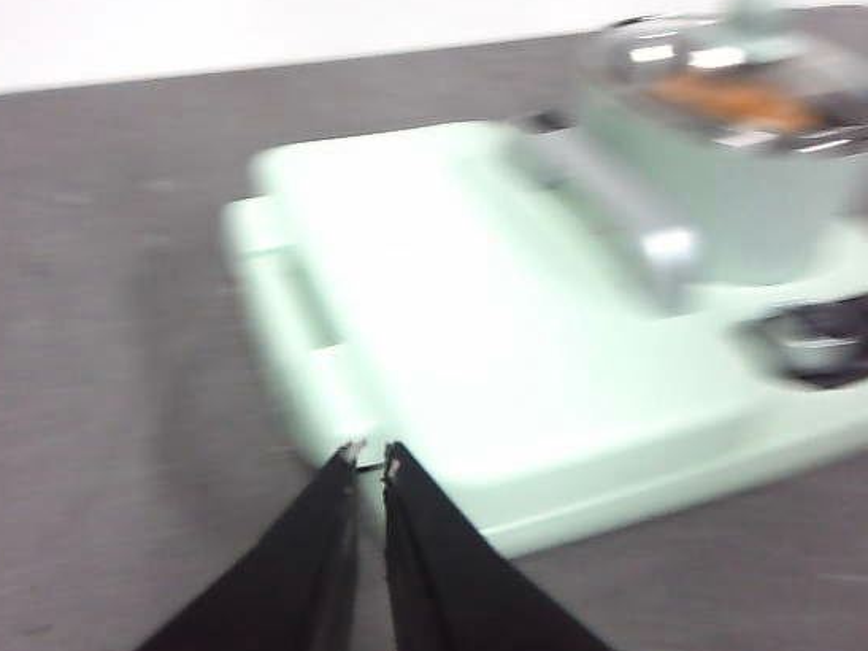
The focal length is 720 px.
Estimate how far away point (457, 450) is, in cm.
26.3
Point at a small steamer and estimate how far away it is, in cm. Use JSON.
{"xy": [724, 181], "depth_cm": 35.8}
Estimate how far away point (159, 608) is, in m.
0.303
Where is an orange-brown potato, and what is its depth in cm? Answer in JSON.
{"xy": [740, 104], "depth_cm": 37.9}
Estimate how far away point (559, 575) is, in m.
0.319
